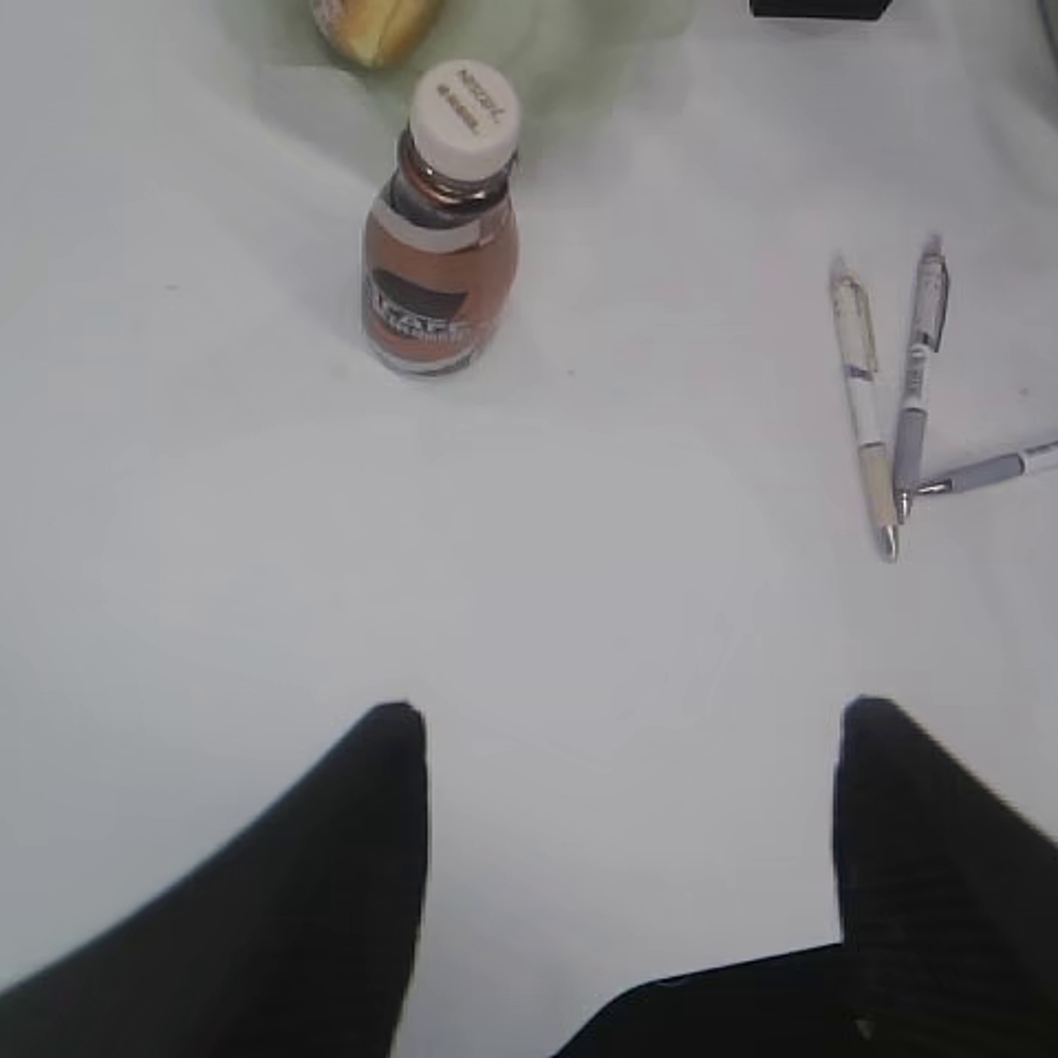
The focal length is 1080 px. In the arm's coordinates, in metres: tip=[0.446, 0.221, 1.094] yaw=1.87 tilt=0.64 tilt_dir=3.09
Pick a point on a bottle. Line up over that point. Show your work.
Bottle: at (439, 241)
Going straight down, the gripper lands at: (415, 756)
Error right in the picture ≈ -0.009 m, after correcting for the viewing angle (in raw pixels, the point is right of the landing spot)
Error up in the picture ≈ 0.169 m
Picture right, in the arm's axes = (cos(yaw), sin(yaw)) = (cos(1.87), sin(1.87)) = (-0.295, 0.956)
Picture up, in the arm's axes = (-sin(yaw), cos(yaw)) = (-0.956, -0.295)
Move = error right * picture right + error up * picture up = -0.009 * (-0.295, 0.956) + 0.169 * (-0.956, -0.295) = (-0.159, -0.058) m
Goal = tip + move = (0.446, 0.221) + (-0.159, -0.058) = (0.287, 0.163) m
Distance to move = sqrt((-0.159)^2 + (-0.058)^2) = 0.169 m
Lined up before the move (within 0.02 m)? 0.169 >= 0.02, so no
